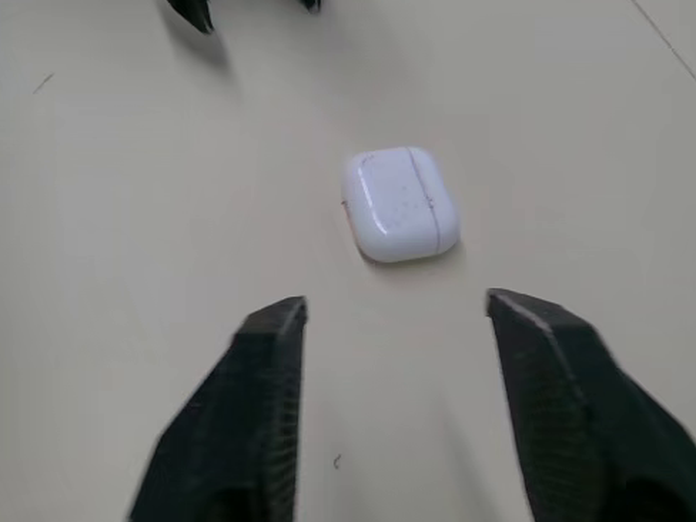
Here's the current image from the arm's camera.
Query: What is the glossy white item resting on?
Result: It is resting on a plain, light-coloured flat surface.
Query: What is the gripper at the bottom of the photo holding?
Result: Nothing, its jaws are open
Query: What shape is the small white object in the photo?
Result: It is a rounded rectangle with smooth, curved corners.
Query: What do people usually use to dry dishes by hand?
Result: A tea towel
Query: What does the case seen at (401, 206) measure across, in centimeters? Return JSON.
Result: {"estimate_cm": 4.2}
